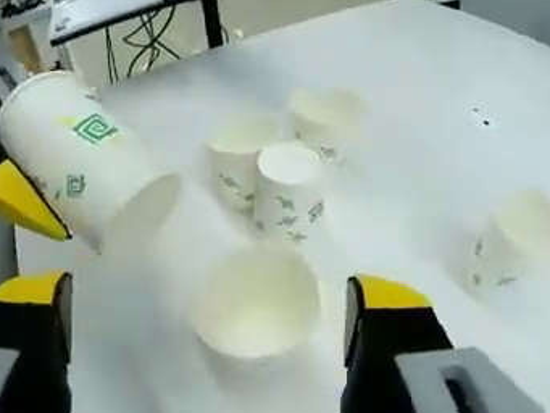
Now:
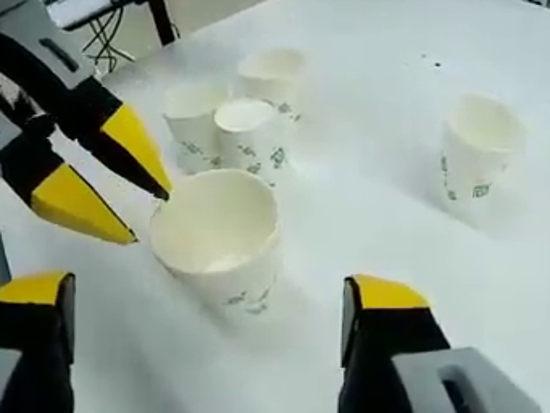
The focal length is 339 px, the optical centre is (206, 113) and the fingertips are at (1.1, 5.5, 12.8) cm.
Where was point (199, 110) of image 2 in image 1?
[242, 148]
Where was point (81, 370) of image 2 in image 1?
[77, 369]
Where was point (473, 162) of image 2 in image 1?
[507, 253]
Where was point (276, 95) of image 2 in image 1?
[324, 141]
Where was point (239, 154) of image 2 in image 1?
[277, 204]
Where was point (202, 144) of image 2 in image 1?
[240, 180]
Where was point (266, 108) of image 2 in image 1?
[313, 159]
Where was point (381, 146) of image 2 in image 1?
[419, 212]
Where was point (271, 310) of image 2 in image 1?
[283, 368]
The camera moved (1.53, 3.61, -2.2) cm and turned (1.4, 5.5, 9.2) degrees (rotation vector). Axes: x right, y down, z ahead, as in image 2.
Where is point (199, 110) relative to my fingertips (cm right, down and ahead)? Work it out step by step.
Match in image 1: (242, 148)
Lens distortion: small
With the camera's turn undone = (242, 148) rotated by (-1.4, -5.5, -9.2) degrees = (215, 153)
Shift in y = 153 - 110 = 43 px
Pixels from centre = 153 - 113 = 40 px
Depth = (focal length * move down - pixels from centre * move ahead) / shift = (339 * 3.61 - 40 * (-2.2)) / 43 = (1223.79 - (-88)) / 43 = 1311.79 / 43 = 30.5 cm
Right of the camera = (x - centre x) * depth / focal length = (199 - 206) * 30.5 / 339 = -0.6 cm
Down from the camera = (y - centre y) * depth / focal length = (110 - 113) * 30.5 / 339 = -0.3 cm
From the fingertips = (right, down, depth) - fingertips = (-0.6, -0.3, 30.5) - (1.1, 5.5, 12.8) = (-1.7, -5.8, 17.7) cm
Would the fingertips close on that exact spot? no
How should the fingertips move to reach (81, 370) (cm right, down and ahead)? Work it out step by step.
Match in image 1: (77, 369)
Lens distortion: too large to triangulate
Estimated depth ~ 18.7 cm
Right of the camera ~ -9.3 cm
Down from the camera ~ 19.3 cm
From the fingertips = (right, down, depth) - fingertips = (-9.3, 19.3, 18.7) - (1.1, 5.5, 12.8) = (-10.4, 13.8, 5.9) cm
Would the fingertips close on that exact spot? no
